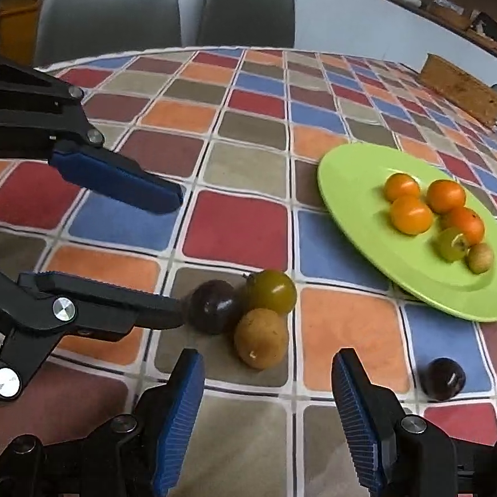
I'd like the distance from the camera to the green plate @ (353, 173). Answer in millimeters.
~312 millimeters.
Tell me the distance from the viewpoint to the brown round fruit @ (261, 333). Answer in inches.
~6.3 inches.
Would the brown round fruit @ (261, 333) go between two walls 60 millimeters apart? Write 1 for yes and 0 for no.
1
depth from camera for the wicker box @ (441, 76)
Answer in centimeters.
~79.0 centimeters.
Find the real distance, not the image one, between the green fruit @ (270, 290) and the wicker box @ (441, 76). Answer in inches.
~36.9 inches.
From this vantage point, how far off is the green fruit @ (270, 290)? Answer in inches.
~7.1 inches.
